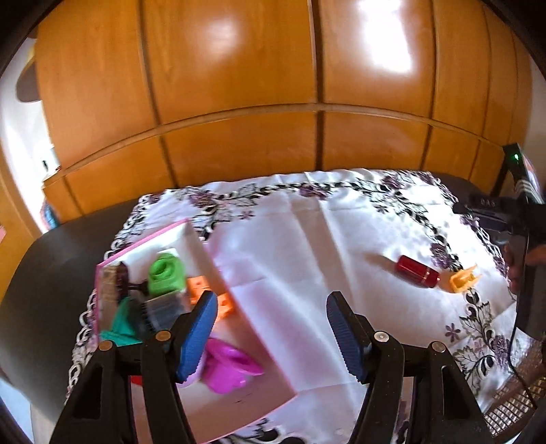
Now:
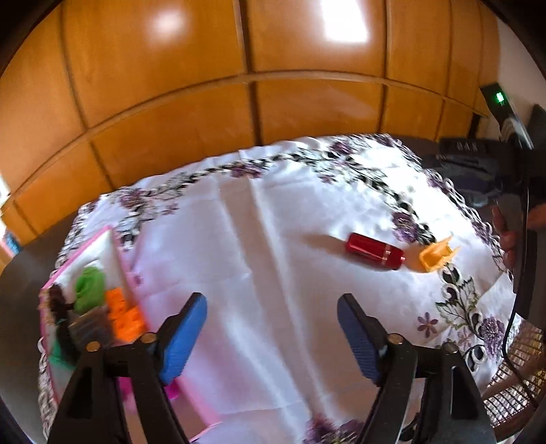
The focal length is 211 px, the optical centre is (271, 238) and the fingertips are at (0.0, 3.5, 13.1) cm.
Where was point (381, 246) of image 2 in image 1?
[423, 268]
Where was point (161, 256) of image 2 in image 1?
[240, 254]
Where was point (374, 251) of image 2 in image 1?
[417, 271]
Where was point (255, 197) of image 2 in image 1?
[324, 216]
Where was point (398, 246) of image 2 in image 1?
[435, 269]
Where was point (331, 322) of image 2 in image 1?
[384, 322]
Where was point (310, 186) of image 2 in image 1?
[367, 213]
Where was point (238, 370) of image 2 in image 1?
[315, 353]
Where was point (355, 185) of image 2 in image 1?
[403, 217]
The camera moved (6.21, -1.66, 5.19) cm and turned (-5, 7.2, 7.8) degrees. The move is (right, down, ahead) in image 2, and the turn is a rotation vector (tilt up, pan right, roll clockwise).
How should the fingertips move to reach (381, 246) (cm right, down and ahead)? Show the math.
Match in image 1: (423, 268)
Lens distortion: too large to triangulate
Depth by eye ≈ 21.5 cm
Right of the camera ≈ 12.4 cm
Down from the camera ≈ 0.9 cm
From the fingertips = (right, down, depth) − fingertips = (12.4, 0.9, 21.5) − (0.0, 3.5, 13.1) = (12.4, -2.6, 8.4) cm
Between the fingers? no
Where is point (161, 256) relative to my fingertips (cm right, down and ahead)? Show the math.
Match in image 1: (240, 254)
Lens distortion: too large to triangulate
Depth by eye ≈ 24.2 cm
Right of the camera ≈ -14.1 cm
Down from the camera ≈ 2.2 cm
From the fingertips = (right, down, depth) − fingertips = (-14.1, 2.2, 24.2) − (0.0, 3.5, 13.1) = (-14.1, -1.3, 11.1) cm
Between the fingers? no
